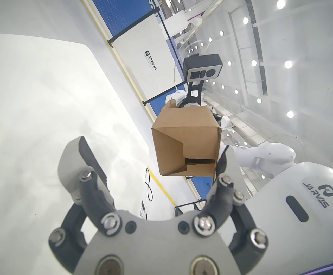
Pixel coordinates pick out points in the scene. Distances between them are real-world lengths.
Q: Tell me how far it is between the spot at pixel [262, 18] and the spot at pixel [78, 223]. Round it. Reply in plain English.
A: The distance is about 19 ft.
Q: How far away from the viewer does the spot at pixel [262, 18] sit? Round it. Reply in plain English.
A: Looks like 11 ft.
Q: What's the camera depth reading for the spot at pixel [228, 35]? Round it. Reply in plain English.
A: The depth is 15 ft.
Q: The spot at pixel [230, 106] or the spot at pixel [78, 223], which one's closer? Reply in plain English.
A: The nearer one is the spot at pixel [78, 223].
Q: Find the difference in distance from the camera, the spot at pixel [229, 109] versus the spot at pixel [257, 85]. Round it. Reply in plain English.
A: Estimated 6 ft.
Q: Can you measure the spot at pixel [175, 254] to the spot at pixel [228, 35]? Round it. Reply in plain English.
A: They're about 22 ft apart.
